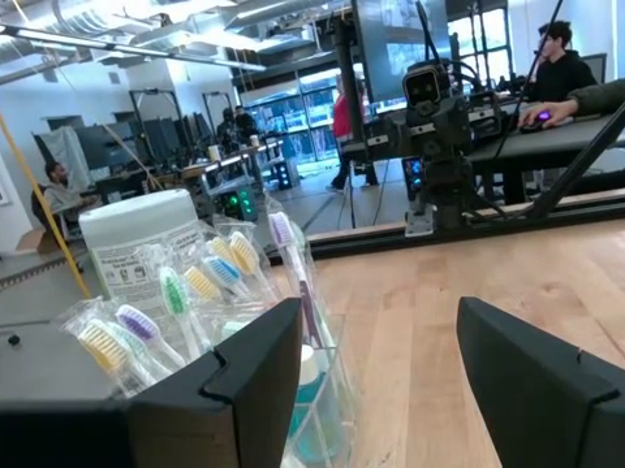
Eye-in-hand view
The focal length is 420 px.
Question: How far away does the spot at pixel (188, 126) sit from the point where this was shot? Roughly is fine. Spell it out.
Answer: five hundred twenty-six centimetres

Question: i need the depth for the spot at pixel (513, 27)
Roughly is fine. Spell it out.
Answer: three hundred eighty-four centimetres

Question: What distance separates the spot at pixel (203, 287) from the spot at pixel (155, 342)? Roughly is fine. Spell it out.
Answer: six centimetres

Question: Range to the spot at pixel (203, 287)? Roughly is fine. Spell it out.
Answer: thirty-two centimetres

